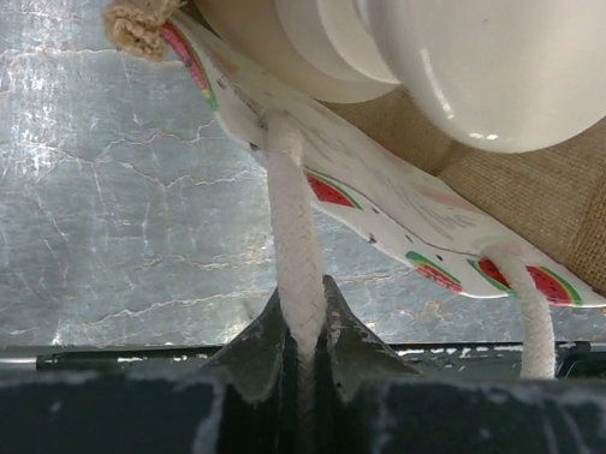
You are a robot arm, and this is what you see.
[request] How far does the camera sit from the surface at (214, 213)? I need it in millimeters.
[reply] 283 millimeters
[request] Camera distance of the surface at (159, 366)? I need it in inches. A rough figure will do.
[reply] 13 inches
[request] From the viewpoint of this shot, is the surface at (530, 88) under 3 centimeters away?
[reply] No
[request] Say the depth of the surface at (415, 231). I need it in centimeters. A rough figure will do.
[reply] 18 centimeters
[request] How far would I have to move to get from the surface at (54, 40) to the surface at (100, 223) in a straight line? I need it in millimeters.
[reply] 97 millimeters
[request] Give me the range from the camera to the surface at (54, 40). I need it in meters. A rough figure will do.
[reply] 0.22 meters
